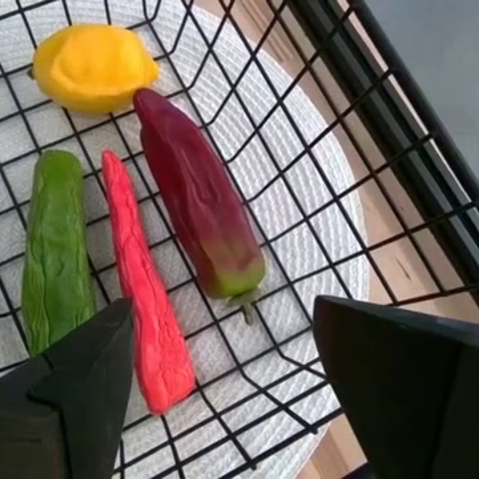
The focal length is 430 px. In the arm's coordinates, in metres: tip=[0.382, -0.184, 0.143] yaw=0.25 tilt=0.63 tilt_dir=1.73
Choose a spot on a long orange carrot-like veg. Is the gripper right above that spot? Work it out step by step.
Long orange carrot-like veg: at (161, 357)
Going straight down, the gripper lands at: (190, 339)
Gap right in the image ≈ -0.016 m
Gap up in the image ≈ -0.010 m
Image right, in the arm's axes = (cos(yaw), sin(yaw)) = (cos(0.25), sin(0.25)) = (0.969, 0.247)
Image up, in the arm's axes = (-sin(yaw), cos(yaw)) = (-0.247, 0.969)
Move = gap right × image right + gap up × image up = -0.016 × (0.969, 0.247) + (-0.010) × (-0.247, 0.969) = (-0.013, -0.014) m
New position = tip + move = (0.382, -0.184) + (-0.013, -0.014) = (0.369, -0.198) m
Distance to move = √((-0.013)² + (-0.014)²) = 0.019 m
Lined up (within 0.02 m)? 0.019 < 0.02, so yes
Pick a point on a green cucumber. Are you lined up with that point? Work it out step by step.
Green cucumber: at (59, 305)
Going straight down, the gripper lands at: (190, 339)
Gap right in the image ≈ -0.068 m
Gap up in the image ≈ 0.014 m
Image right, in the arm's axes = (cos(yaw), sin(yaw)) = (cos(0.25), sin(0.25)) = (0.969, 0.247)
Image up, in the arm's axes = (-sin(yaw), cos(yaw)) = (-0.247, 0.969)
Move = gap right × image right + gap up × image up = -0.068 × (0.969, 0.247) + 0.014 × (-0.247, 0.969) = (-0.069, -0.003) m
New position = tip + move = (0.382, -0.184) + (-0.069, -0.003) = (0.313, -0.187) m
Distance to move = √((-0.069)² + (-0.003)²) = 0.069 m
Lined up (within 0.02 m)? 0.069 ≥ 0.02, so no
